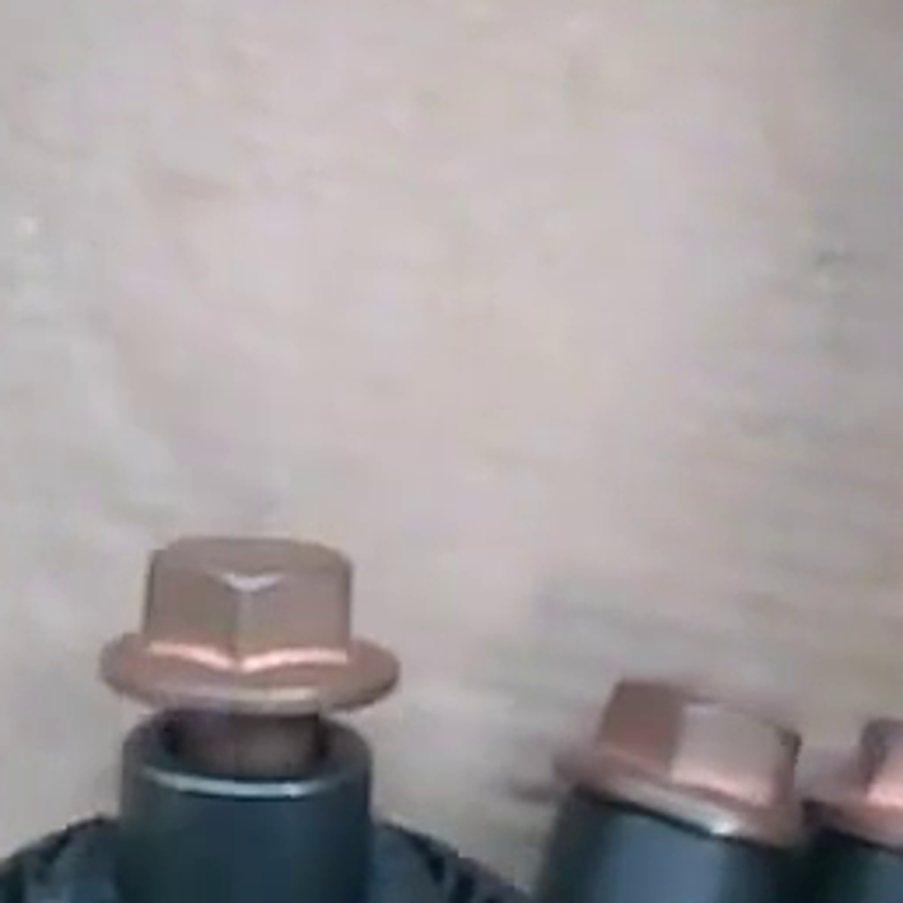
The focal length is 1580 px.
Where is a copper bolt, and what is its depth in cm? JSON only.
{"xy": [687, 754], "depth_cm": 12.7}
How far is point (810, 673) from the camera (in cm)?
13.9
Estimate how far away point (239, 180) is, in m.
0.15
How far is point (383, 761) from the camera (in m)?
0.14
